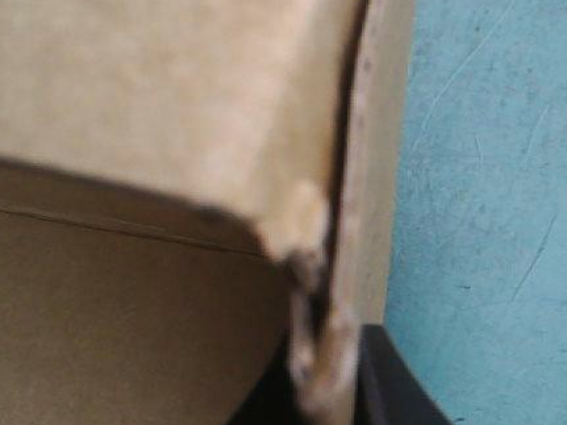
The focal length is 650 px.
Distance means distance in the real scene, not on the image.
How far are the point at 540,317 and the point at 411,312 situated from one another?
5.5cm

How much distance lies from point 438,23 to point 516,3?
38mm

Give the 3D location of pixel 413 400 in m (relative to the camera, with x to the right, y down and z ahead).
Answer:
(0.018, 0.026, 0.091)

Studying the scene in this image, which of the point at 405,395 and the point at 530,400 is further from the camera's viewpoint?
the point at 530,400

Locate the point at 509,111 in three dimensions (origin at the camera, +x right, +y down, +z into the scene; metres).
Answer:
(0.104, -0.047, 0.293)

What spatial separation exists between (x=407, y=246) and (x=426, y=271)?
1.4 cm

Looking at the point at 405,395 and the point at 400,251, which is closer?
the point at 405,395

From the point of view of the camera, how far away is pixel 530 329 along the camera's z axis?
10.88 inches

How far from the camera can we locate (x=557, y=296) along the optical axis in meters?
0.277

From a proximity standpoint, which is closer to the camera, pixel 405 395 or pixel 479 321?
pixel 405 395

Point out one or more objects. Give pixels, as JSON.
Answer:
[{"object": "board", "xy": [129, 49]}]

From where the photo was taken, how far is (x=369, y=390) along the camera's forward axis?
0.308ft

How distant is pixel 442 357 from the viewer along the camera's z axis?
27.9 cm

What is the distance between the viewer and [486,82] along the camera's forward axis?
296 millimetres

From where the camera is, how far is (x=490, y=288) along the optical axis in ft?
0.922

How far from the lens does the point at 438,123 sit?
29.5 cm

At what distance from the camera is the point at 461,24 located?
0.991 feet

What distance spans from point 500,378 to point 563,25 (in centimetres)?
16.4
